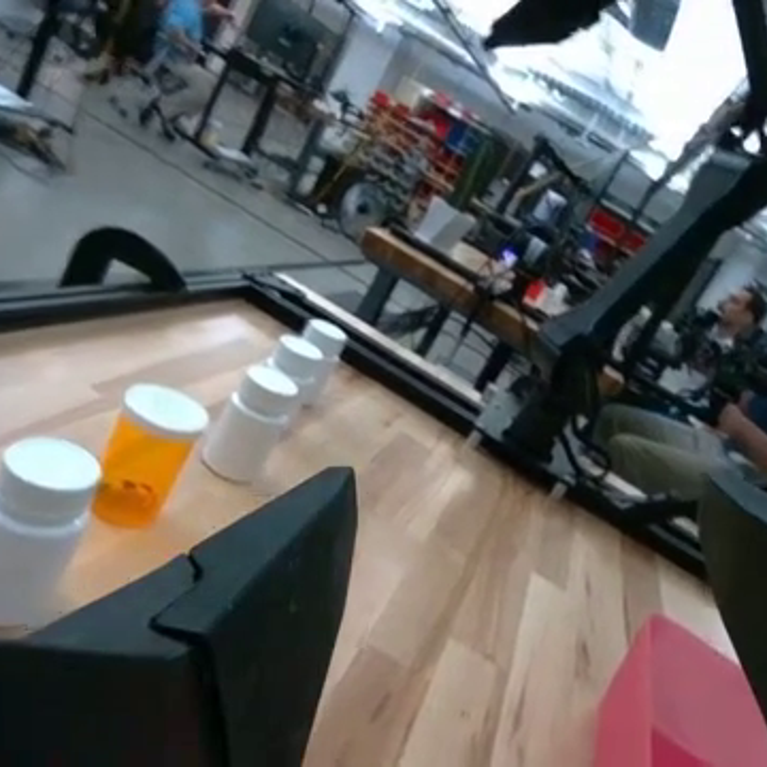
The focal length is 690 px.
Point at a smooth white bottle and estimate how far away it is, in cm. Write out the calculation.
Location: (250, 425)
Opposite edges: (221, 477), (278, 371)
Size in the image = √((278 - 221)² + (477 - 371)²) = 120 px
Real size ≈ 7.9 cm
Distance from the camera = focal length × real size / size in the image = 690 × 7.9 / 120 = 45.4 cm
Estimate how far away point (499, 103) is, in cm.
447.4
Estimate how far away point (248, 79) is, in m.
4.678
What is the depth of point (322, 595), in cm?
9.0
